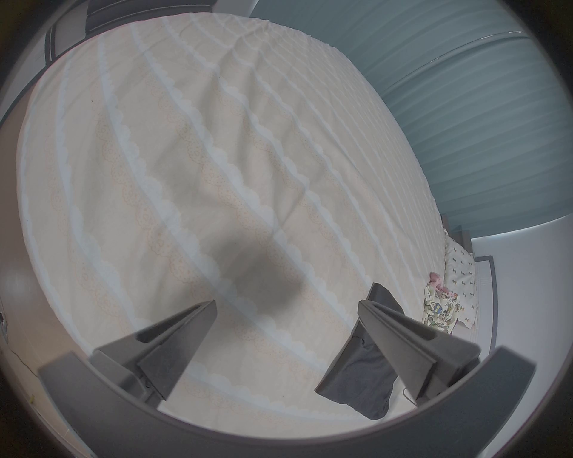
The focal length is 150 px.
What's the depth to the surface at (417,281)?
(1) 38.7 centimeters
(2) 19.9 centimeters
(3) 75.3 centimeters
(1) 38.7 centimeters

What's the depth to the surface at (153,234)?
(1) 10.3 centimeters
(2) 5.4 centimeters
(1) 10.3 centimeters

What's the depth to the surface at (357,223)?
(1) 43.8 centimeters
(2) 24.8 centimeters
(2) 24.8 centimeters

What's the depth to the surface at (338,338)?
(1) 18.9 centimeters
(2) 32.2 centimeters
(1) 18.9 centimeters

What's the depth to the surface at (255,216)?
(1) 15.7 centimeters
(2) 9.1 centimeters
(1) 15.7 centimeters

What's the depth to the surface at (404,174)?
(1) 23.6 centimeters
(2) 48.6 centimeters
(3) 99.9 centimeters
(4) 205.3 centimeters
(2) 48.6 centimeters

